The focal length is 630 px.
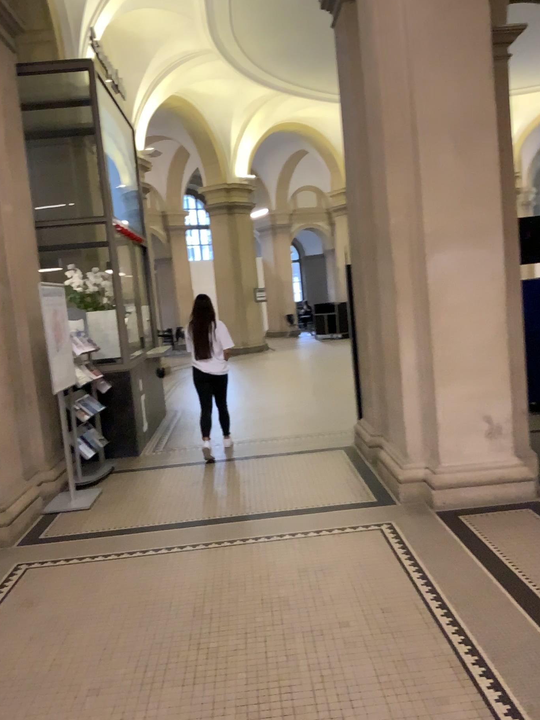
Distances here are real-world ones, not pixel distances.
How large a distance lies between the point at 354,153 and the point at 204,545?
3.01m

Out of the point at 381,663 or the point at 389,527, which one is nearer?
the point at 381,663

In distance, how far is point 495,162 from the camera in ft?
13.9

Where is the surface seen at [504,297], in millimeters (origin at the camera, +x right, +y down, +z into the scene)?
(1630, -433, 4372)

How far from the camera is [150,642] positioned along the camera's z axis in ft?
9.67

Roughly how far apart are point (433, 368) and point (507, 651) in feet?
6.94

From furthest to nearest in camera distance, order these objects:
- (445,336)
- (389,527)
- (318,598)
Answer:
(445,336) > (389,527) > (318,598)

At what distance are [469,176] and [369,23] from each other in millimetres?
1288

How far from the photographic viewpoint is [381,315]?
15.5ft

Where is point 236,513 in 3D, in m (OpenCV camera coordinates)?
(-0.24, 1.10, 4.54)

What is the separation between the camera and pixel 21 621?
10.7ft

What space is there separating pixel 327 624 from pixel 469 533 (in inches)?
50.8

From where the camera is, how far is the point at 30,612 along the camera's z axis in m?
3.34

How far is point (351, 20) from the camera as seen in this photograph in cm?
460

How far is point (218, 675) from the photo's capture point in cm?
264

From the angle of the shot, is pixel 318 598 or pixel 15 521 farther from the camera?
pixel 15 521

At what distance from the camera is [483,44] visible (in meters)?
4.12

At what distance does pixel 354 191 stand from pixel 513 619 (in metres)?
3.20

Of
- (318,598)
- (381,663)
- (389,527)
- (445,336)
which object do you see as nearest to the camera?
(381,663)

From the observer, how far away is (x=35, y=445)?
499 cm

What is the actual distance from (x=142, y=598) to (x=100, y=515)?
1463 mm

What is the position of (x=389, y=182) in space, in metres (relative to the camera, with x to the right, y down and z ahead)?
(0.84, -1.25, 4.42)
